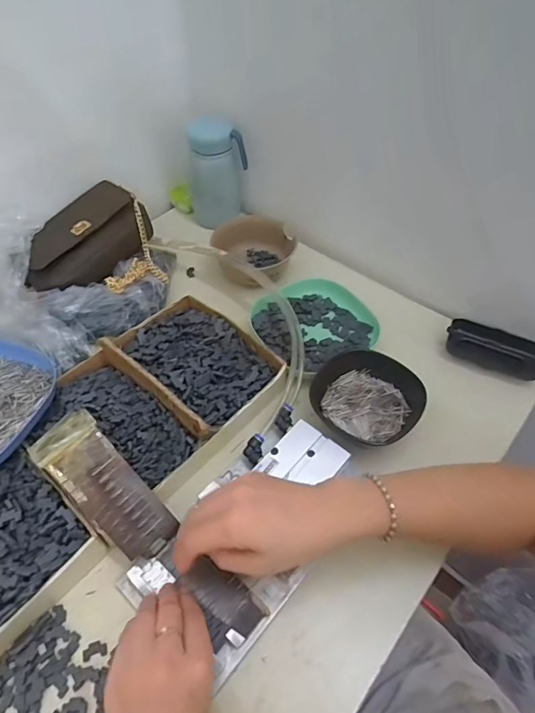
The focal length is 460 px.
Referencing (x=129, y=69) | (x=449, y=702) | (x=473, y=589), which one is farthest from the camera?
(x=129, y=69)

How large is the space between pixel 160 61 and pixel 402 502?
2.244ft

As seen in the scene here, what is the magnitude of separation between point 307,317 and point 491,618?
0.47 meters

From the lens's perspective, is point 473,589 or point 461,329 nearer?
point 461,329

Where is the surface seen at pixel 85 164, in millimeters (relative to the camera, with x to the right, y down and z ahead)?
(-308, -326, 771)

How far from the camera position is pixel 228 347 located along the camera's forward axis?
1.693 ft

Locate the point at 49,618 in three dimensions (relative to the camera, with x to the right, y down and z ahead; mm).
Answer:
(-178, 214, 372)

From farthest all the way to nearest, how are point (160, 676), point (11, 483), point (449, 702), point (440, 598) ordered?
1. point (440, 598)
2. point (449, 702)
3. point (11, 483)
4. point (160, 676)

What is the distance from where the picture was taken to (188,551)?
0.32 m

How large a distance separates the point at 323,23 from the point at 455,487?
1.679ft

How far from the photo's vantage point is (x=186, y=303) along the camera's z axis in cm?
55.1

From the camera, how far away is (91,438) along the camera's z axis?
0.39 meters

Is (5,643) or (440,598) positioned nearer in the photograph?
(5,643)

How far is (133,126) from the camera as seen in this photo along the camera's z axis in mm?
735

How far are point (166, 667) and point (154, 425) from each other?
212mm

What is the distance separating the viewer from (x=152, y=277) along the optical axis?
578 mm

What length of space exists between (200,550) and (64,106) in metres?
0.72

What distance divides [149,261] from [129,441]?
0.25 meters

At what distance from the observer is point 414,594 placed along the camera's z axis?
369 millimetres

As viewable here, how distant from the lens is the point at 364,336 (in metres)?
0.55

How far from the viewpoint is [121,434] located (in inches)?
17.64

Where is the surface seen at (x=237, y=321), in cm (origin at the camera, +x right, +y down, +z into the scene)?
(-4.0, -4.8, 61.4)

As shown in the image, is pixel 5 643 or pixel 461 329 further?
pixel 461 329
